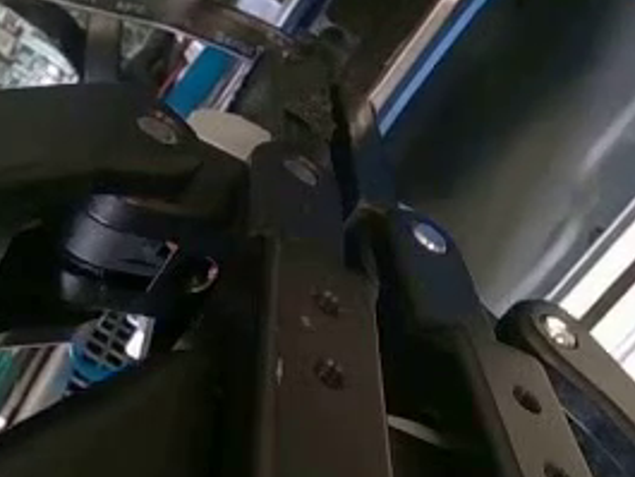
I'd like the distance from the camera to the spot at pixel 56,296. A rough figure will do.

Somewhere near 0.10 metres.

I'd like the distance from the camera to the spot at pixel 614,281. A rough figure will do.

Somewhere near 0.17 metres.

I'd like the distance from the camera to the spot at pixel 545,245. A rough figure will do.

Somewhere near 0.20 metres.

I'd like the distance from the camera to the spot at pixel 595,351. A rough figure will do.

Somewhere near 0.12 metres.

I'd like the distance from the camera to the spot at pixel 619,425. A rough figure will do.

Somewhere near 0.11 metres.

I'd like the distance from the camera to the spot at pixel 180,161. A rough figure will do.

Somewhere near 0.11 metres.

